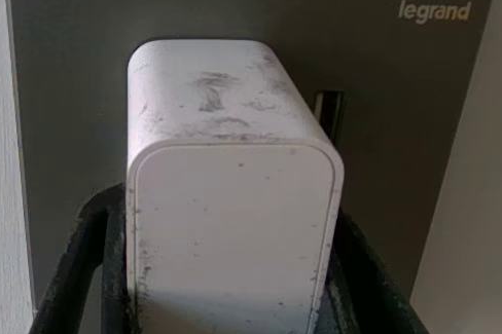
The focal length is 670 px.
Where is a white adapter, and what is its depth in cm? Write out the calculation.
Position in the image: (234, 163)
Edge pixels: (127, 240), (330, 240)
Apparent size = 330 - 127 = 203 px
Physical size ~ 3.0 cm
Distance = focal length * physical size / apparent size = 670 * 3.0 / 203 = 9.9 cm
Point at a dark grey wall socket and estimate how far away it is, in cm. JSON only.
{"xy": [371, 35], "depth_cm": 12.8}
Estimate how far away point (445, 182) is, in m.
0.151
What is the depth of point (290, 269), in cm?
10.0
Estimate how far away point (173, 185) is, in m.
0.093
